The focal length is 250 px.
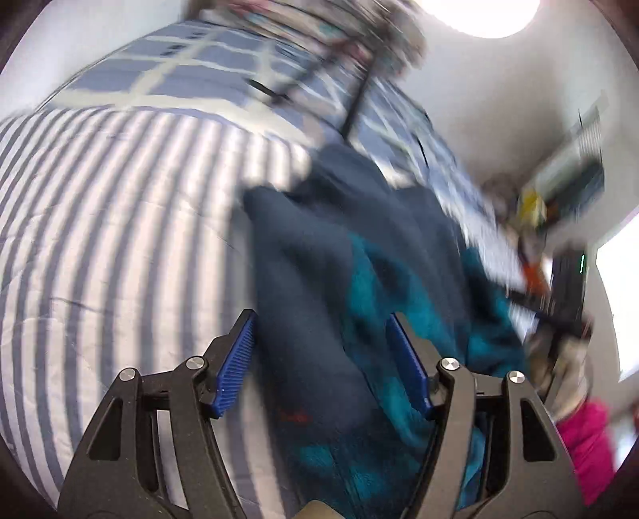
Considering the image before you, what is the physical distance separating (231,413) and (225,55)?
19.95 inches

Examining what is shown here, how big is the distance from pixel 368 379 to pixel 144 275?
0.129 metres

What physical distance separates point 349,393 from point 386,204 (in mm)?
138

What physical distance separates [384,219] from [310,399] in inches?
5.10

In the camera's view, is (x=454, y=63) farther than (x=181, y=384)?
Yes

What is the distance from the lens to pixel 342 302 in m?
0.122

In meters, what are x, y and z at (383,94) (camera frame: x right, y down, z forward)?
(0.209, -0.535, 0.676)

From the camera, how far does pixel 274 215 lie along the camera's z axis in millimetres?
136

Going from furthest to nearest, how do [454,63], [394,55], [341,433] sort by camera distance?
[454,63], [394,55], [341,433]

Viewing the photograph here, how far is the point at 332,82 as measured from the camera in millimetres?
470

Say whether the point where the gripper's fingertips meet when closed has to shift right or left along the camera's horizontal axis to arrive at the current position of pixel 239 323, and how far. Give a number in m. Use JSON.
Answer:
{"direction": "left", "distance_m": 0.036}

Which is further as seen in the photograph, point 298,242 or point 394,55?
point 394,55

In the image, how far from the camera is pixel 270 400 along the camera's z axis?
0.110m

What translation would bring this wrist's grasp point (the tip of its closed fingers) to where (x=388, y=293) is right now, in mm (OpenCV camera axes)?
(40, -11, 9)

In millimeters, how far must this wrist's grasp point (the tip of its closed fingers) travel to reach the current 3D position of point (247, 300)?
43

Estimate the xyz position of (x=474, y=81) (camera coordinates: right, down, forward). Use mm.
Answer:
(981, -1102, 1039)

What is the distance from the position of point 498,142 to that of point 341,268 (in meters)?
2.170

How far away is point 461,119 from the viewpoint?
1322mm

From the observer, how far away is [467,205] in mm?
485

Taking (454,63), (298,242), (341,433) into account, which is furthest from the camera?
(454,63)

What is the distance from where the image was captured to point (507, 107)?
1.157 meters

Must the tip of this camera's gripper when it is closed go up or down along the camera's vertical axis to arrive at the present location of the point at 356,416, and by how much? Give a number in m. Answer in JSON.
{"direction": "down", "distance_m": 0.037}

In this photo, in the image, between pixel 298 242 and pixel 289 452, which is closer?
pixel 289 452

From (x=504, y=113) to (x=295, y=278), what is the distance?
2061mm

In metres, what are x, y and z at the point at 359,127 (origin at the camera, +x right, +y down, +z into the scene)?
(0.067, -0.219, 0.380)

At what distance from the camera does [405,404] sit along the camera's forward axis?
0.098 m

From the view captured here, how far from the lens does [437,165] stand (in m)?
0.523
